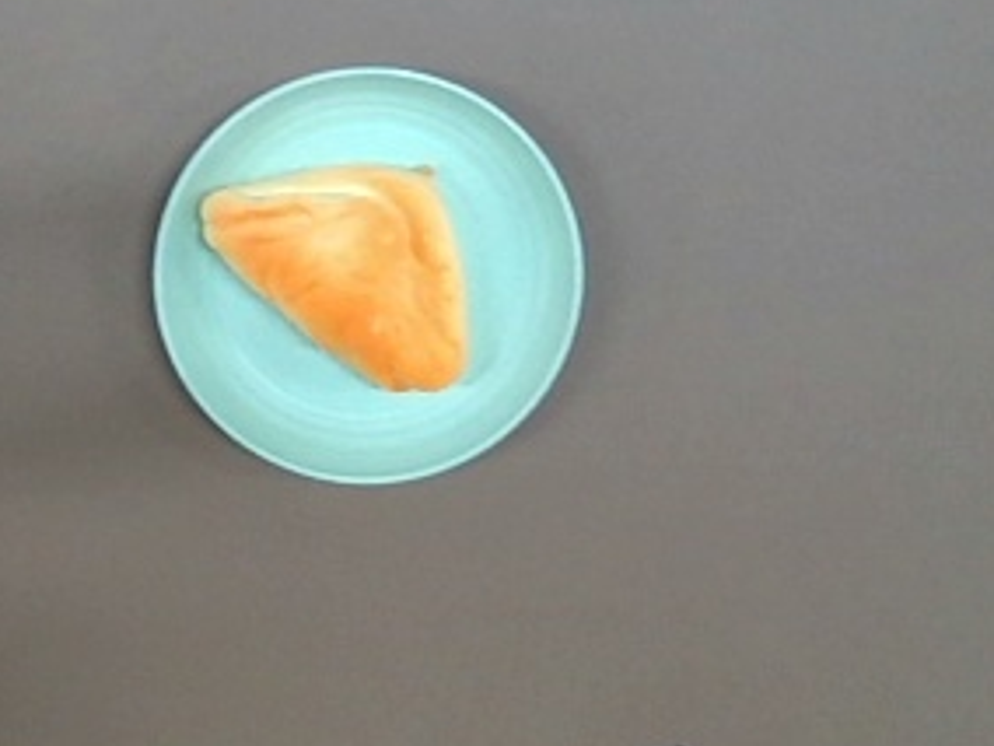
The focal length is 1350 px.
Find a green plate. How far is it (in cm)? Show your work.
Position in the image: (278, 394)
Endpoints: (155, 274), (582, 274)
Span in pixels = 582 - 155 = 427 px
Real span ≈ 20.1 cm
Distance from the camera = focal length * real span / span in pixels = 1350 * 20.1 / 427 = 63.5 cm
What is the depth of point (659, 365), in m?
0.663
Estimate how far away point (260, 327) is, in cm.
65.0
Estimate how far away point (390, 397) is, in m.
0.654
